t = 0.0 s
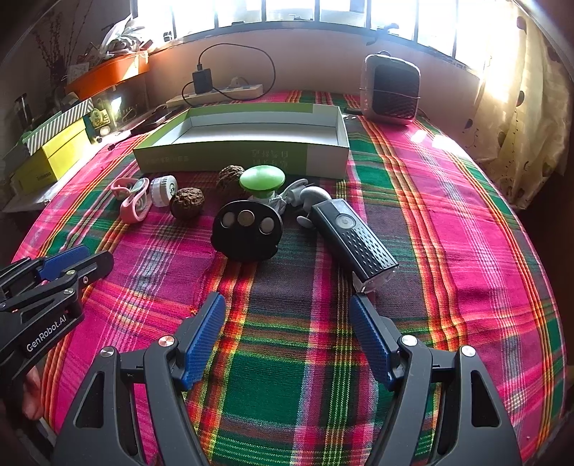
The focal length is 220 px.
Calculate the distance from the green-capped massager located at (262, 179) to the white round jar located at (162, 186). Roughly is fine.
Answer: 9 cm.
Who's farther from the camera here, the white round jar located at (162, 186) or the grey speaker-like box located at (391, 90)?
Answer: The grey speaker-like box.
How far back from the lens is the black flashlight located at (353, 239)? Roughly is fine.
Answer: 13 cm.
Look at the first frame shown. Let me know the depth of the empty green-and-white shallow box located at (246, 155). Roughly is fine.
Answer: 20 cm.
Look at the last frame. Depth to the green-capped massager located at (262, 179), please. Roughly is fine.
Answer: 15 cm.
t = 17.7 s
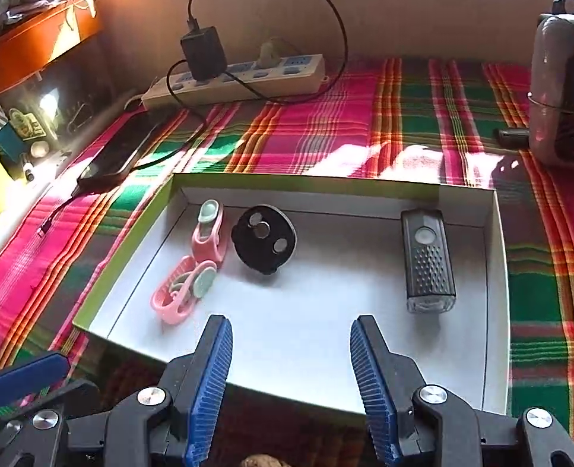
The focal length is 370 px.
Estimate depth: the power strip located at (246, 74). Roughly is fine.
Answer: 44 cm.
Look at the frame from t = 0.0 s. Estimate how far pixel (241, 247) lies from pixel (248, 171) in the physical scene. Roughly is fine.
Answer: 6 cm.
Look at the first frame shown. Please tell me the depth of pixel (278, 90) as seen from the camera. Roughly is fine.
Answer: 51 cm.
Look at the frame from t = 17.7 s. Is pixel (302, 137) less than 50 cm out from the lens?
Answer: Yes.
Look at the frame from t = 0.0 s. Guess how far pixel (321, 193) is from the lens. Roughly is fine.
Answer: 15 cm.
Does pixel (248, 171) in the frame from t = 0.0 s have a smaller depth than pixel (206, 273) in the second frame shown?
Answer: Yes.
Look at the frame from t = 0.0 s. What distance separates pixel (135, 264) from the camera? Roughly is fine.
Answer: 14 cm.
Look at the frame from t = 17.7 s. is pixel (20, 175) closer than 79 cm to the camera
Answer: Yes.
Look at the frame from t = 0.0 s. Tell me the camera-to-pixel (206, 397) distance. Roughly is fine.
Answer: 9 cm.
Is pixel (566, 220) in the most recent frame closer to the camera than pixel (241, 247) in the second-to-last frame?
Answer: No.
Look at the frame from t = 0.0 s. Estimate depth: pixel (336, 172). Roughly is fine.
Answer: 20 cm.
